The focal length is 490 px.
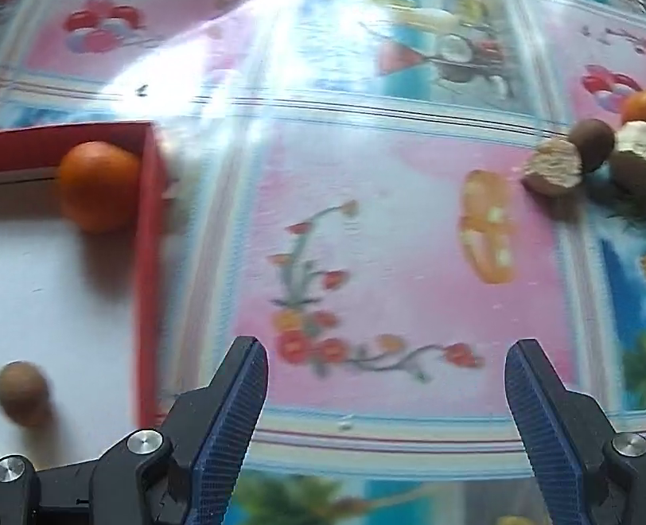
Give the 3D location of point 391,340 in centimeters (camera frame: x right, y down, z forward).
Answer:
(2.4, 2.8, 17.1)

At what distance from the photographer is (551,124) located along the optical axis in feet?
0.725

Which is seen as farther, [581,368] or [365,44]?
[365,44]

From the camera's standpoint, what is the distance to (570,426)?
80 millimetres

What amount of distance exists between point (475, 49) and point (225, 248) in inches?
6.88

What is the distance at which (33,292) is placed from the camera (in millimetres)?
169

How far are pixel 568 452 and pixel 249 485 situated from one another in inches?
4.20

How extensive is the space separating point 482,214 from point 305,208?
0.240 feet

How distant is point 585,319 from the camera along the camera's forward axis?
0.175 m

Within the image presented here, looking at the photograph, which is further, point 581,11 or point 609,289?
point 581,11

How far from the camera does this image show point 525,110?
22.4 cm

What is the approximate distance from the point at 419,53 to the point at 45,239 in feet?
0.668

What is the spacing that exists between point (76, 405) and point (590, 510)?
156 millimetres

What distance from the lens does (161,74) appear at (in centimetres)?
23.1

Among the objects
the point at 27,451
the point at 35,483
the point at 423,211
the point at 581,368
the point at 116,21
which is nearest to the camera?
the point at 35,483

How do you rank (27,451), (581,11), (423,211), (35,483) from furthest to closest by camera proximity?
(581,11) > (423,211) > (27,451) > (35,483)

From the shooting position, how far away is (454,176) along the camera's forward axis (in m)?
0.204

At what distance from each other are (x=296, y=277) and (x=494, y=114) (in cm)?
12.7

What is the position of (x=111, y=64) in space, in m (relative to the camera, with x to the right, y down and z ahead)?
(-0.117, -0.103, 0.231)

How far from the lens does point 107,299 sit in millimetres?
171

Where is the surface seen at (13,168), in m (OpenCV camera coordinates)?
(-0.140, -0.039, 0.185)

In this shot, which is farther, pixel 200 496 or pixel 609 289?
pixel 609 289

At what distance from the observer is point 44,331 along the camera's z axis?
16.2cm
